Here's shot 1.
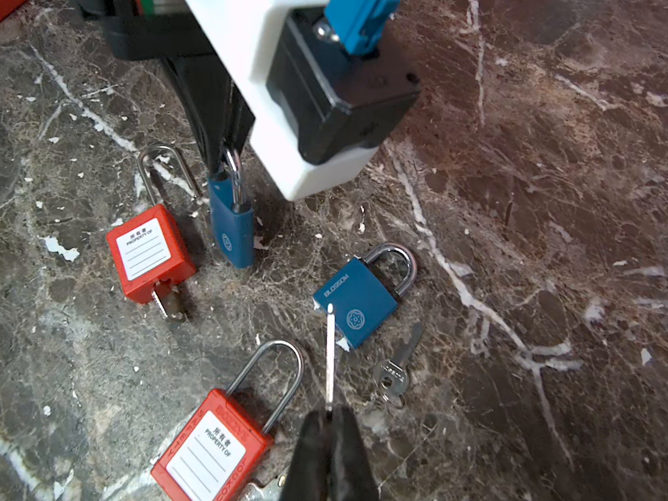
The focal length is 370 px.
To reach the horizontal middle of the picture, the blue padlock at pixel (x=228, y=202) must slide right.
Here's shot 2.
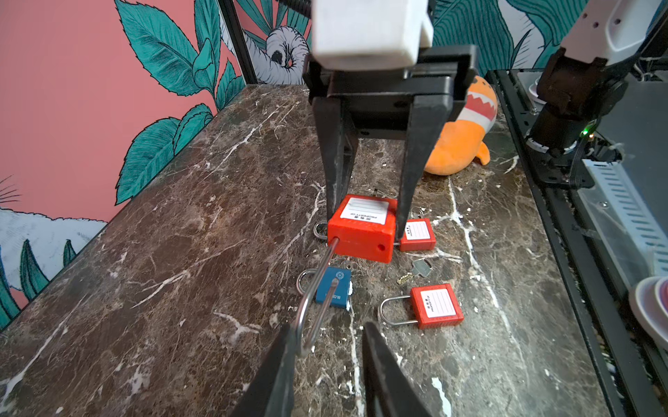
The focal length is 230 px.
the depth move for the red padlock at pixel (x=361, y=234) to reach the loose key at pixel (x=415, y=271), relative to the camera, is farther
